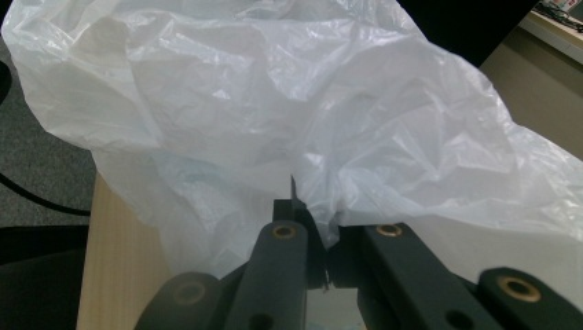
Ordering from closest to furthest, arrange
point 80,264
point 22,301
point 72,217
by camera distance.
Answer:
point 22,301, point 80,264, point 72,217

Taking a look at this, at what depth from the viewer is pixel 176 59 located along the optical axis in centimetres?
11.5

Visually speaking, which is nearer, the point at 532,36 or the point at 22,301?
the point at 22,301

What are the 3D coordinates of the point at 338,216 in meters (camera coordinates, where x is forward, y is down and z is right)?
(0.085, 0.015, 0.014)

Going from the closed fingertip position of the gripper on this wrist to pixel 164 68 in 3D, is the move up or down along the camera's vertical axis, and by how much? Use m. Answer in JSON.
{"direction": "up", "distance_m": 0.044}

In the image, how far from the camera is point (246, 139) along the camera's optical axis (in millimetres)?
111

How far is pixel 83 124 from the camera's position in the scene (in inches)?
5.17

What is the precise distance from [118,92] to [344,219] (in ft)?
0.354

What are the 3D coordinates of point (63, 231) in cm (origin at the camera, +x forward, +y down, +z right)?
(38.8, 8.8, -29.7)

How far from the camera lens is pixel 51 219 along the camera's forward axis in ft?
2.987

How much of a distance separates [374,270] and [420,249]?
11 mm

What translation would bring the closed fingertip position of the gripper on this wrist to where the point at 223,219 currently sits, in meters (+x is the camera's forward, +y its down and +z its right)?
(0.026, 0.019, -0.040)

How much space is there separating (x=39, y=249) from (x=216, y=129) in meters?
0.398

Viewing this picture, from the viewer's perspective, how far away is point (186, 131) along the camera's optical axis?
0.115 metres

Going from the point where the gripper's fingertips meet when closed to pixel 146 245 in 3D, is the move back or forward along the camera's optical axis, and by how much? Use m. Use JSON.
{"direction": "forward", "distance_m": 0.162}

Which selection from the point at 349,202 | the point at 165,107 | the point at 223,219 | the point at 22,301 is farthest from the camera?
the point at 22,301

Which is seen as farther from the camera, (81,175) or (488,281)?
(81,175)

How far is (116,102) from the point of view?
0.423 feet

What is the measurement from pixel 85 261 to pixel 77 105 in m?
0.180

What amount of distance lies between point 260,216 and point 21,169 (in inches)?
47.96

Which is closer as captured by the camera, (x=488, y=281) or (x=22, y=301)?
(x=488, y=281)

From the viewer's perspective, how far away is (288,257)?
0.063 metres

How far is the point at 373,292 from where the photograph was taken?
7.2 centimetres

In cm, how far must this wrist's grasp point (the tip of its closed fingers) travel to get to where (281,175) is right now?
1.3

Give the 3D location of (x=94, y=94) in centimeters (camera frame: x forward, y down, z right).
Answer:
(12.9, -3.1, -8.6)

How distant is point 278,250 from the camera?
0.215 ft

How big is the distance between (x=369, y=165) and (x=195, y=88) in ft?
0.231
